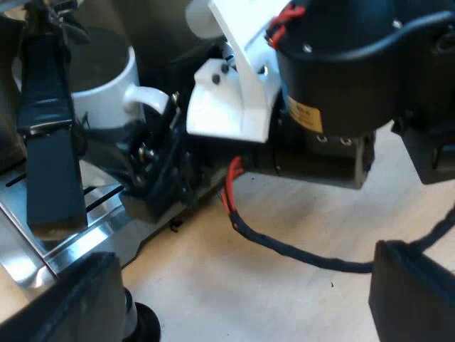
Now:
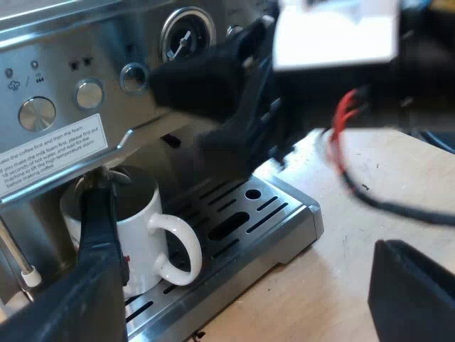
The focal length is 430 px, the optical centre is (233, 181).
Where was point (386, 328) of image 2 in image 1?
on the gripper
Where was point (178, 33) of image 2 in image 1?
out of view
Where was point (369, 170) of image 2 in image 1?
hidden
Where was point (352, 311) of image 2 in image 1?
[342, 200]
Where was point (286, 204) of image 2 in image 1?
hidden
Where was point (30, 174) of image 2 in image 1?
out of view
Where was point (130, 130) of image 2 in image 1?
out of view
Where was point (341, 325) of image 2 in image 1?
[330, 214]
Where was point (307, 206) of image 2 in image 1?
hidden
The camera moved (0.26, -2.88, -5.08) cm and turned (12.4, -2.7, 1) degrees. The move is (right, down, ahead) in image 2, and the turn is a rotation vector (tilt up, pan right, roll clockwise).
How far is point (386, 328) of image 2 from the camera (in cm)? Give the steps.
Same point in image 1: it moves with the camera, so can't triangulate
Depth by eye ≈ 11.1 cm
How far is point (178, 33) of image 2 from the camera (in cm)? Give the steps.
Same point in image 1: out of view, so can't triangulate
Depth by eye ≈ 27.4 cm
